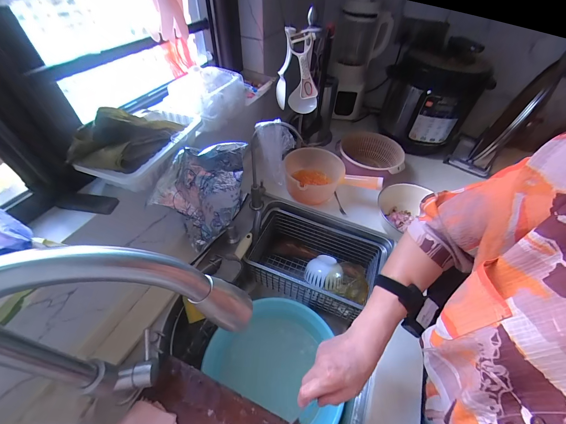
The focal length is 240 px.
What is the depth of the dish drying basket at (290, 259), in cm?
74.1
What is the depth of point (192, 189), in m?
0.495
